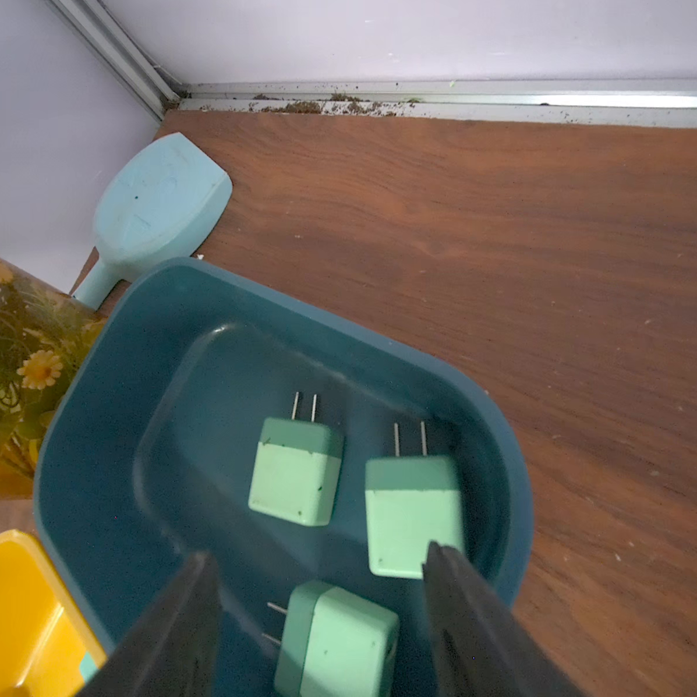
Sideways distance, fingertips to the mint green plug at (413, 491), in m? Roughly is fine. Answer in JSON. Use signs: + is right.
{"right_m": 0.05}
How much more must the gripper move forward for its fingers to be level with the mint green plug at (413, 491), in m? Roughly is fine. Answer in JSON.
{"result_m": 0.07}
